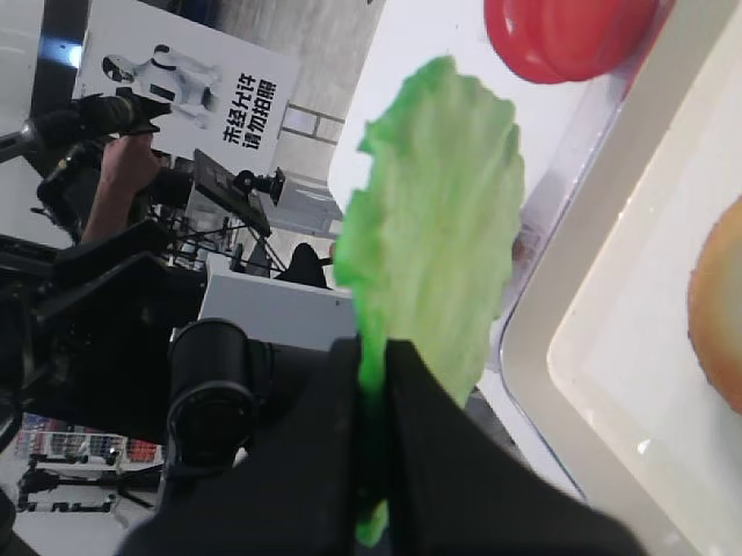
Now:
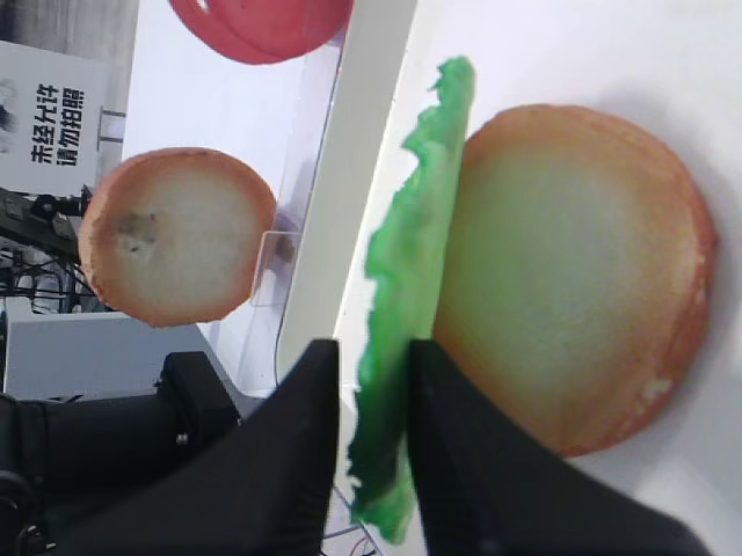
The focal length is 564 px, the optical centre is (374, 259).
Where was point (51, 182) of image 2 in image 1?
[235, 161]
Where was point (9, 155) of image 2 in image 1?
[206, 132]
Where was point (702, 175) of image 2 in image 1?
out of view
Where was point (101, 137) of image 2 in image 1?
[282, 127]
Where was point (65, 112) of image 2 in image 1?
[257, 101]
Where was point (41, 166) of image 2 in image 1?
[229, 145]
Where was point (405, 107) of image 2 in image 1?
[681, 136]
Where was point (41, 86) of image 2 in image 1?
[242, 75]
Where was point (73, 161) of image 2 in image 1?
[256, 145]
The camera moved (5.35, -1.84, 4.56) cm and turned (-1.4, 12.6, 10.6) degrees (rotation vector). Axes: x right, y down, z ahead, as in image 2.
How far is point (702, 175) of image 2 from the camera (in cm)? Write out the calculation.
Match in image 1: out of view, so can't triangulate
Estimated depth ~ 14.1 cm
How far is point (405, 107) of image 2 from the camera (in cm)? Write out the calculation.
Match in image 1: (681, 136)
Lens distortion: small
Corrected for the turn = (681, 136) rotated by (1.4, -12.6, -10.6) degrees = (511, 93)
Shift in x = 511 - 405 = 106 px
Pixels from centre = 511 - 374 = 137 px
Depth = (focal length * move right - pixels from centre * move ahead) / shift = (564 * 5.35 - 137 * 4.56) / 106 = (3017.4 - 624.72) / 106 = 2392.68 / 106 = 22.6 cm
